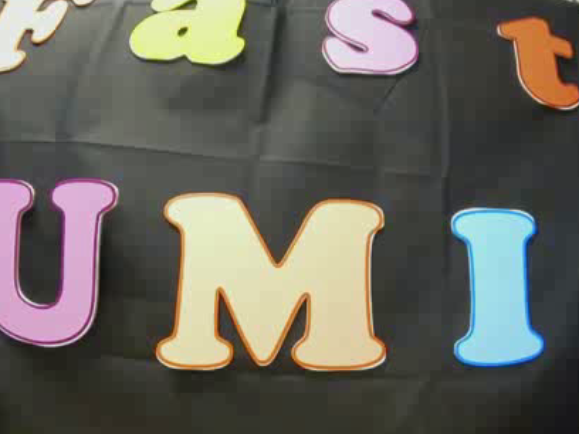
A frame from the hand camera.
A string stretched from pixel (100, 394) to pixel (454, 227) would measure 0.647 m.
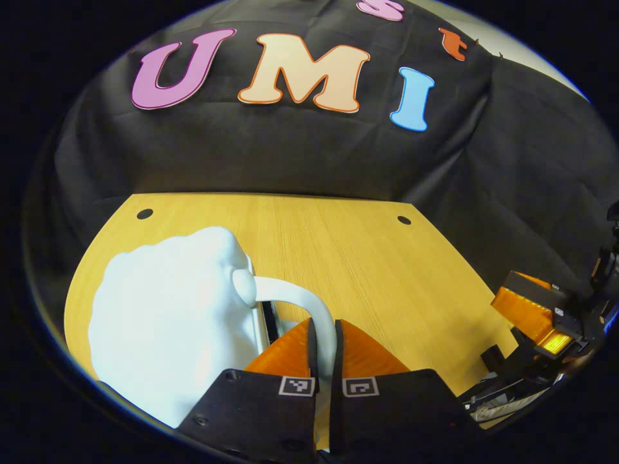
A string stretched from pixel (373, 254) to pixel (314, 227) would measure 0.173 m.
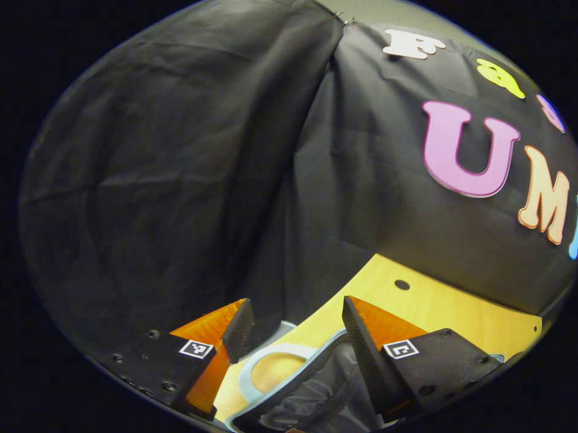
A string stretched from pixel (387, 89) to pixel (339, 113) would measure 0.205 m.
